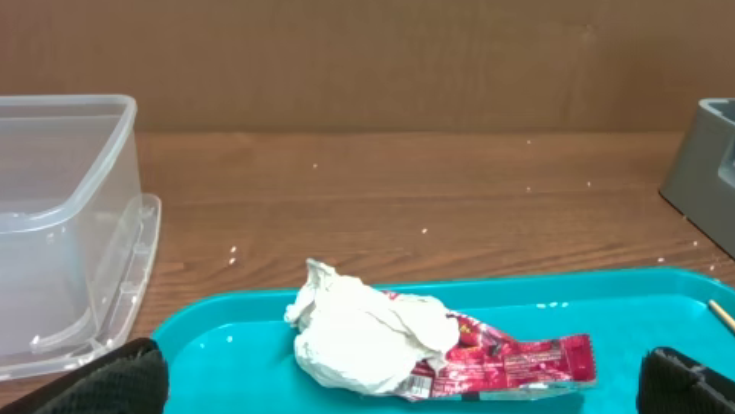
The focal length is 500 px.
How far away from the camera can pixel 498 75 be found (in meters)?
0.59

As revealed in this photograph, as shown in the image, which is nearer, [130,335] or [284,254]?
[130,335]

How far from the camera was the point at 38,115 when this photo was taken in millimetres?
394

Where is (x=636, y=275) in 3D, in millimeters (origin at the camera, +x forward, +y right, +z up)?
(362, 204, -52)

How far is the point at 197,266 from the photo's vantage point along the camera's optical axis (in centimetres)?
39.0

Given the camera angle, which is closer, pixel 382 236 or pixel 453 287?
pixel 453 287

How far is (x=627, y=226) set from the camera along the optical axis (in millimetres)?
452

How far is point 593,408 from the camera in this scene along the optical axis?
0.920ft

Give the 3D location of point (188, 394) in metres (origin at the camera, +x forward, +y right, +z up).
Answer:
(0.288, -0.099, -0.105)

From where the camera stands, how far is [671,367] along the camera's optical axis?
0.08 metres

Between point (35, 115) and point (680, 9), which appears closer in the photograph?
point (35, 115)

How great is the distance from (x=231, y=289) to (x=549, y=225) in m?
0.28

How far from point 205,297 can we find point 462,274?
0.626 feet

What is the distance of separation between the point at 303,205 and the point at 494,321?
0.21 meters

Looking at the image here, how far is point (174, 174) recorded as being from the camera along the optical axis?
51.0 cm

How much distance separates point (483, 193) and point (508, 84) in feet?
0.59

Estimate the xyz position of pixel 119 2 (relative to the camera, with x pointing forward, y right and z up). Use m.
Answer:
(0.525, -0.256, 0.213)

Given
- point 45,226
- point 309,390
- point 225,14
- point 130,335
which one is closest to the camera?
point 45,226

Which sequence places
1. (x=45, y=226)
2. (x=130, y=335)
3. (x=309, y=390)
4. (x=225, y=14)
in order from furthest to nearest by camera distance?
(x=225, y=14)
(x=130, y=335)
(x=309, y=390)
(x=45, y=226)

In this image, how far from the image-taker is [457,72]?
58.9cm

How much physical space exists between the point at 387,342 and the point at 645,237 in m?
0.30

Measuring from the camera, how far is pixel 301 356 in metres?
0.28

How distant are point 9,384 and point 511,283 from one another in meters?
0.31
